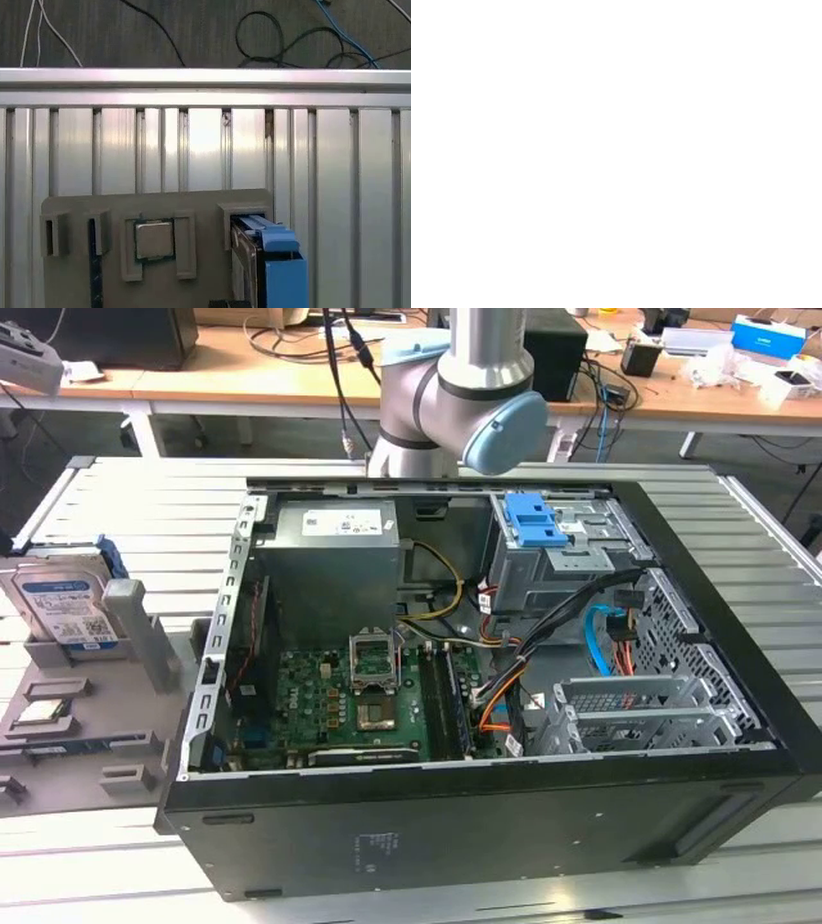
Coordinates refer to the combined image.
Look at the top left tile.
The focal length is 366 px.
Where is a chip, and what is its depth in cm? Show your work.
Location: (153, 240)
Endpoints: (153, 221), (155, 260)
Size in the image = √((155 − 153)² + (260 − 221)²) = 39 px
Physical size ≈ 3.4 cm
Distance = focal length × physical size ÷ size in the image = 366 × 3.4 ÷ 39 = 31.9 cm
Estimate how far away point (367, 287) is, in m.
0.34
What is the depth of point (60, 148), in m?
0.34
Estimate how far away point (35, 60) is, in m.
1.19
